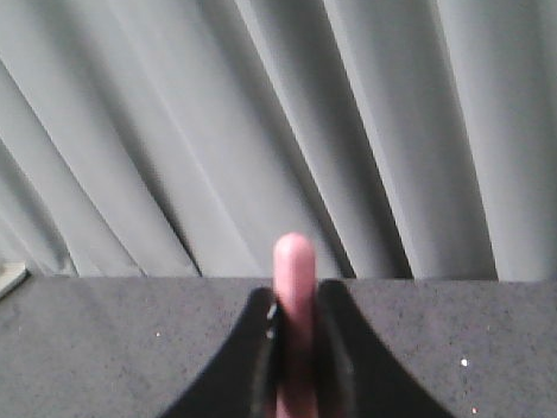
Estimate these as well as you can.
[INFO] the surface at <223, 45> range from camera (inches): 21.2
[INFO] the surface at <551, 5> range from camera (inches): 16.5
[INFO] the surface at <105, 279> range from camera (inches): 32.7
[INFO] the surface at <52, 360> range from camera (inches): 27.6
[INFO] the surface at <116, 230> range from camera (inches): 29.7
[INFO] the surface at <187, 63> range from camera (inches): 21.5
